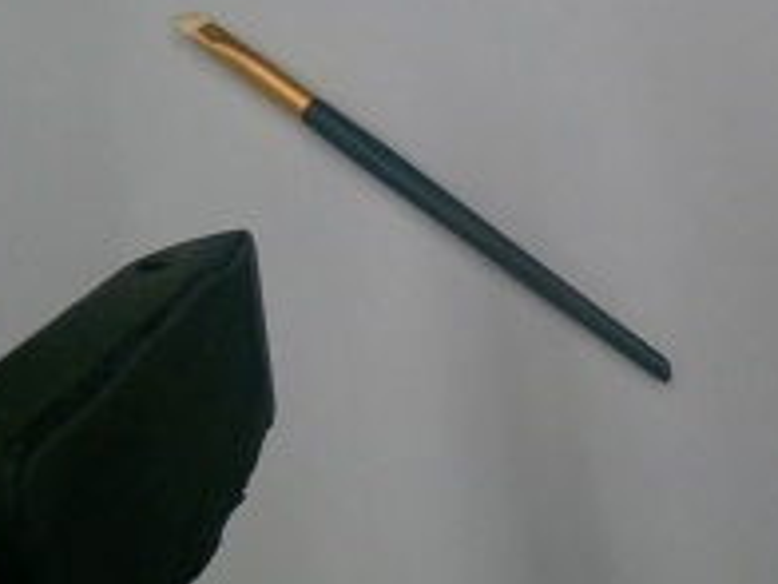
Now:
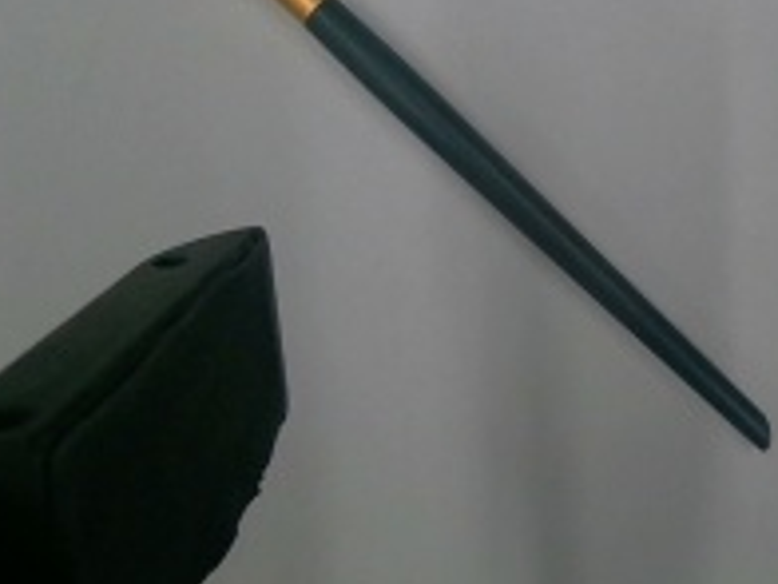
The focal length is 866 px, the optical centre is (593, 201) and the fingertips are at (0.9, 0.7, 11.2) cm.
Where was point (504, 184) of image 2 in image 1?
[452, 209]
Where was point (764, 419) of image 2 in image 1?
[665, 359]
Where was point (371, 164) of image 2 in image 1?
[350, 211]
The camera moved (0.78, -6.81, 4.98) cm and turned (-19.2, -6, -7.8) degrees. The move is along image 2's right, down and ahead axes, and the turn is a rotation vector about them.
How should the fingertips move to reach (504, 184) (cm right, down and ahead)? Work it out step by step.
In image 1: (452, 209)
Lens distortion: small
Without the rotation = (452, 209) rotated by (19.2, 6, 7.8) degrees = (560, -104)
Disparity in y = -104 - 184 = -288 px
Pixels from centre = -104 - 201 = -305 px
Depth = (focal length × move down - pixels from centre × move ahead) / disparity = (866 × (-6.81) - (-305) × 4.98) / (-288) = (-5897.46 - (-1518.9)) / (-288) = -4378.56 / (-288) = 15.2 cm
Right of the camera = (x - centre x) × depth / focal length = (504 - 593) × 15.2 / 866 = -1.6 cm
Down from the camera = (y - centre y) × depth / focal length = (184 - 201) × 15.2 / 866 = -0.3 cm
Offset = (right, down, depth) - fingertips = (-1.6, -0.3, 15.2) - (0.9, 0.7, 11.2) = (-2.5, -1.0, 4.0) cm
Between the fingers? no
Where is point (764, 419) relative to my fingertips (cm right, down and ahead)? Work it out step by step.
In image 1: (665, 359)
Lens distortion: small
Without the rotation = (665, 359) rotated by (19.2, 6, 7.8) degrees = (755, 82)
Disparity in y = 82 - 419 = -337 px
Pixels from centre = 82 - 201 = -119 px
Depth = (focal length × move down - pixels from centre × move ahead) / disparity = (866 × (-6.81) - (-119) × 4.98) / (-337) = (-5897.46 - (-592.62)) / (-337) = -5304.84 / (-337) = 15.7 cm
Right of the camera = (x - centre x) × depth / focal length = (764 - 593) × 15.7 / 866 = 3.1 cm
Down from the camera = (y - centre y) × depth / focal length = (419 - 201) × 15.7 / 866 = 4.0 cm
Offset = (right, down, depth) - fingertips = (3.1, 4.0, 15.7) - (0.9, 0.7, 11.2) = (2.2, 3.3, 4.5) cm
Between the fingers? no
